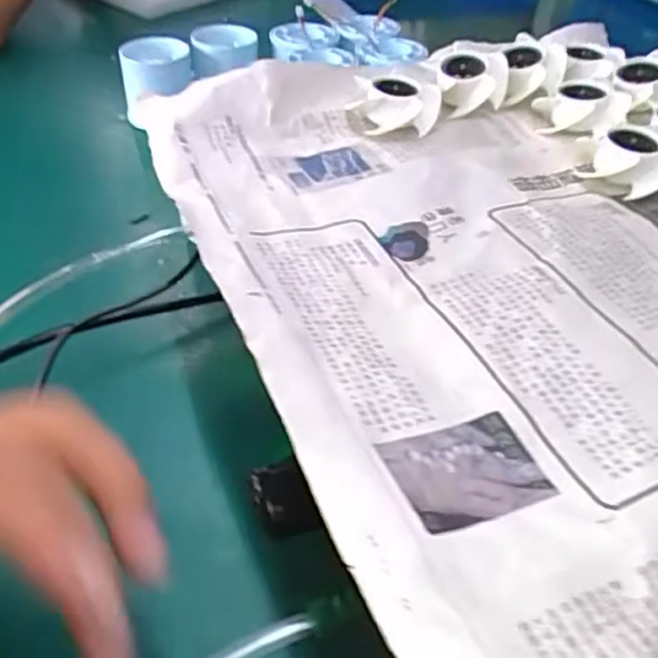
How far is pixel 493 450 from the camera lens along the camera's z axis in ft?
0.588

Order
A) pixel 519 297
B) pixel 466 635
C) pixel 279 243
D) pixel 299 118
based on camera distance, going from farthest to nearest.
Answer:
pixel 299 118 → pixel 279 243 → pixel 519 297 → pixel 466 635

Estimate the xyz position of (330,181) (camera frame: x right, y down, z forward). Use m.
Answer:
(0.001, -0.065, 0.286)

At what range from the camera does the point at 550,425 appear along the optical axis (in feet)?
0.615

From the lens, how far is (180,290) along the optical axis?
335 mm

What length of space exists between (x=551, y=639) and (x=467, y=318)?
104mm

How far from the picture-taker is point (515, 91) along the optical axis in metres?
0.343

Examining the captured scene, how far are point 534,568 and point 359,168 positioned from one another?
19.2 cm

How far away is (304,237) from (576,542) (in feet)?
0.476

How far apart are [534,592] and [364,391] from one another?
0.225 feet

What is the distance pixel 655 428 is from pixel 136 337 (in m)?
0.243

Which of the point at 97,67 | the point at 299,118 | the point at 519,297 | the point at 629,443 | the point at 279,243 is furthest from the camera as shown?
the point at 97,67

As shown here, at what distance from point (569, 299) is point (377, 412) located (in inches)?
3.49

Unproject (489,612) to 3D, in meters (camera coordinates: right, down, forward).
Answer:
(0.035, 0.062, 0.142)

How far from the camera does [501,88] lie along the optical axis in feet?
1.091

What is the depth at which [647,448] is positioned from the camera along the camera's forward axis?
0.589ft

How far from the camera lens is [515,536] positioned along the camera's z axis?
0.159 metres

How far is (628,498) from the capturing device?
16.8 cm

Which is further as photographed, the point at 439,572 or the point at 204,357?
the point at 204,357

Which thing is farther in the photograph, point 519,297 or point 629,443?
point 519,297

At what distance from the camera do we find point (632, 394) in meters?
0.193

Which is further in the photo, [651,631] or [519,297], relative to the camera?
[519,297]

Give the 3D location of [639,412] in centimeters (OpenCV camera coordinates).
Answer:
(9.0, 2.4, 18.9)
